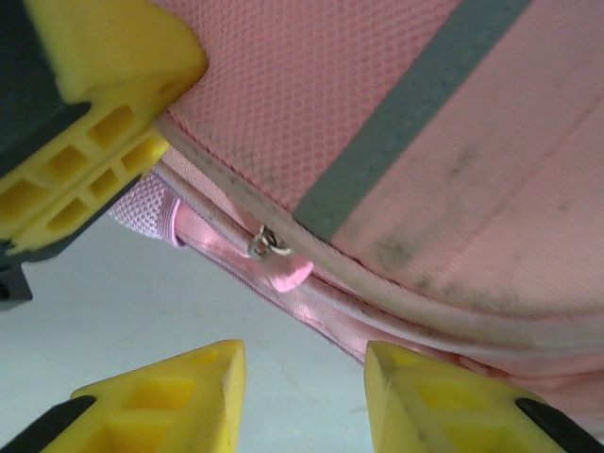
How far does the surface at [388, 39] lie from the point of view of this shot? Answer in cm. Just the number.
7.5
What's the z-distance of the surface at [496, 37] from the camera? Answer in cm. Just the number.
6.7
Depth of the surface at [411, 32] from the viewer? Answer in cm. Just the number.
7.3
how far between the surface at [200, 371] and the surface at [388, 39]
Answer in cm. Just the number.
7.7
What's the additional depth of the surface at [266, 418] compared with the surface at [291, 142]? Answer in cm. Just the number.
13.1
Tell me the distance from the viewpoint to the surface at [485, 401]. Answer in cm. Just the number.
6.4
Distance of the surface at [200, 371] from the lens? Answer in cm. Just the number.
7.4
